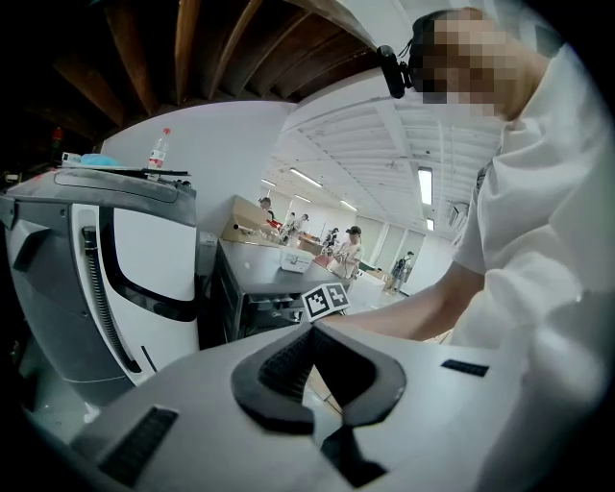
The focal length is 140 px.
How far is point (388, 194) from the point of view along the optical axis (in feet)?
11.188

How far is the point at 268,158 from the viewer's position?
155.2 cm

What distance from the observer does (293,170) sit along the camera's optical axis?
12.365 ft

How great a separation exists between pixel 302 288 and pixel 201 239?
1.024 metres

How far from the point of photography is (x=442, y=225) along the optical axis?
3259 mm

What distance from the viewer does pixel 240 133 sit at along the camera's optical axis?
1204 mm

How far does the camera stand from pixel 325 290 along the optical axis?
30.9 centimetres

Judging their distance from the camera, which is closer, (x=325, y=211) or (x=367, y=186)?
(x=367, y=186)

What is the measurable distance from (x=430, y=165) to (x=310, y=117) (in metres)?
1.813

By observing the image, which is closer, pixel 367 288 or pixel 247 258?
pixel 247 258

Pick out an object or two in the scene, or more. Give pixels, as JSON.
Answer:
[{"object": "bottle", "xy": [160, 153]}]

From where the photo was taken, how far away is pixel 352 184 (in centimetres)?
371.2

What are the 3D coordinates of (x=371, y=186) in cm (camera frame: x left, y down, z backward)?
(-162.3, -162.8, -347.8)

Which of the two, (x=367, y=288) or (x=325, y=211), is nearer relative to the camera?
(x=367, y=288)

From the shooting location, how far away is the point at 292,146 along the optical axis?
280.0 cm

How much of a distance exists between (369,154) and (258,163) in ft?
6.221

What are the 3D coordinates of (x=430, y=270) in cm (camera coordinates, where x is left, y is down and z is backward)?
(-363.5, 65.9, -357.9)

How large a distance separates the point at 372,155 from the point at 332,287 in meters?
2.746
